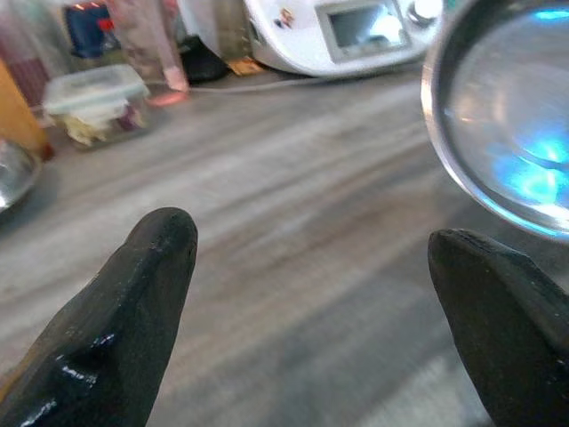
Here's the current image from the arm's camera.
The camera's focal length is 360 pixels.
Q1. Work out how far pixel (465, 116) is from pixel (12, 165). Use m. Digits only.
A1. 0.361

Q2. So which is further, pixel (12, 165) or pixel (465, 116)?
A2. pixel (12, 165)

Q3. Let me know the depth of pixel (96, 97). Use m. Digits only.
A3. 0.393

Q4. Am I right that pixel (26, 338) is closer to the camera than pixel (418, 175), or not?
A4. yes

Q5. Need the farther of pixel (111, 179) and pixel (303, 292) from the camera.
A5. pixel (111, 179)

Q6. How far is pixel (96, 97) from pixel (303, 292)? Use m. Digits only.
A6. 0.334

